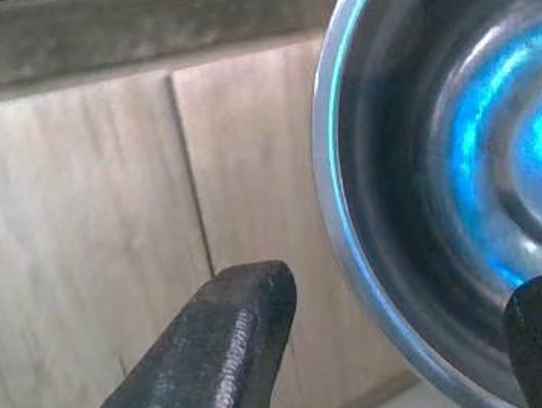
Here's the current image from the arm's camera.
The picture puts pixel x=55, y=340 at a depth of 0.783 m.
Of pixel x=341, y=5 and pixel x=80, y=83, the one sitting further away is pixel x=80, y=83.
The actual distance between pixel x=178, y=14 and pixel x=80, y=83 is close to 0.130 m.
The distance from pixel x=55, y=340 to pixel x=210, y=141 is 0.306 m.
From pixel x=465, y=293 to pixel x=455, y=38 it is 0.060 m.
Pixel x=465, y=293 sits 0.139 m from the camera.
